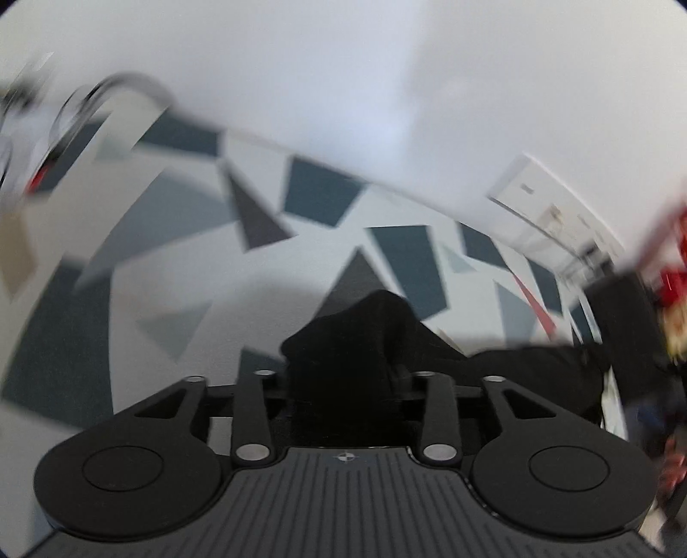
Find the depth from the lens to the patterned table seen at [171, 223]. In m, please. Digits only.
0.250
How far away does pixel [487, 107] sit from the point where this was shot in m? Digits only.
0.332
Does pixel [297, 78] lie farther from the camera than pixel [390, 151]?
no
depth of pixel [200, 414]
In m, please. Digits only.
0.077
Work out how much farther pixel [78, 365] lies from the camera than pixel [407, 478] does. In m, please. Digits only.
0.102
